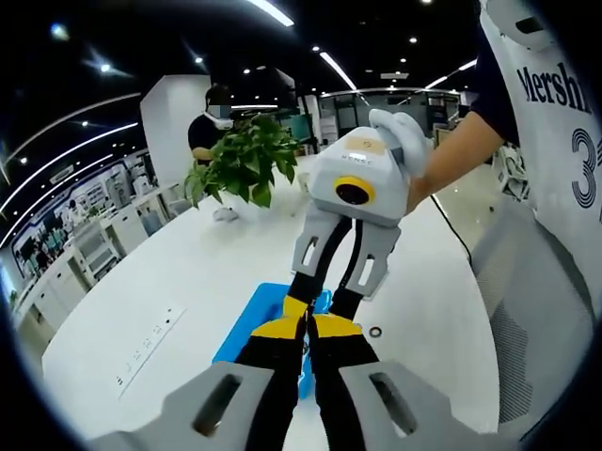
Distance (the washer @ (x=375, y=331), pixel (x=469, y=272)) - 23.2 centimeters.
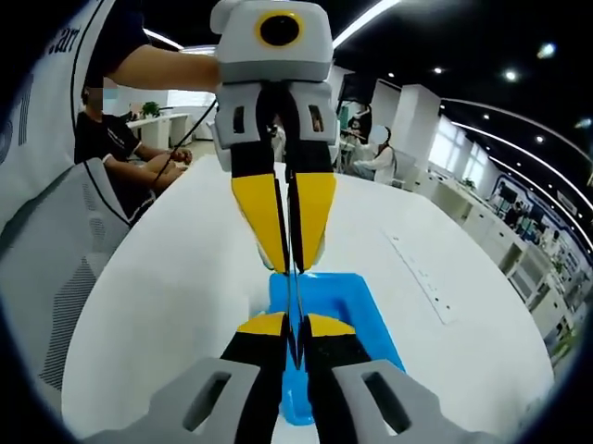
Distance (pixel (x=228, y=186), pixel (x=324, y=216)) - 47.3 centimeters.
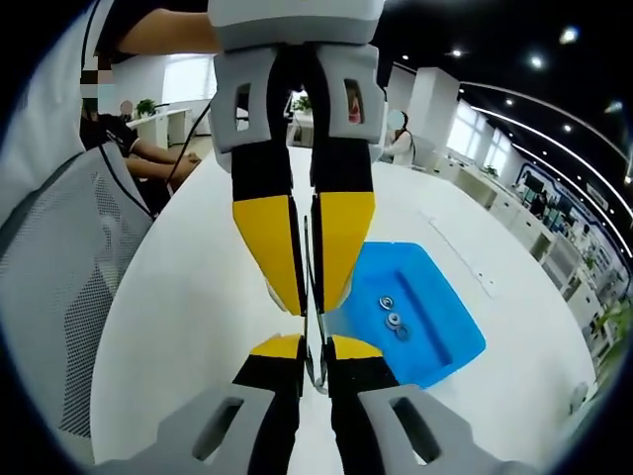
Distance (the tweezers @ (x=314, y=337), the container @ (x=435, y=306)) - 14.9 centimeters.
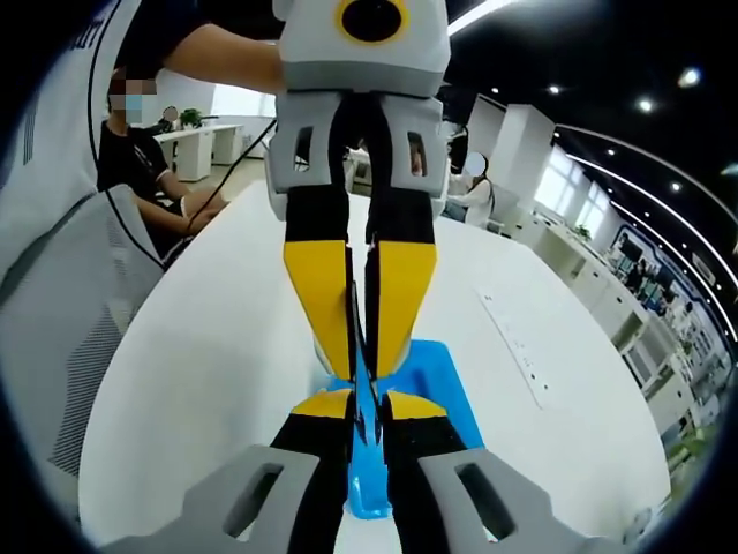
Distance (pixel (x=439, y=326), pixel (x=528, y=434)) - 21.8 centimeters.
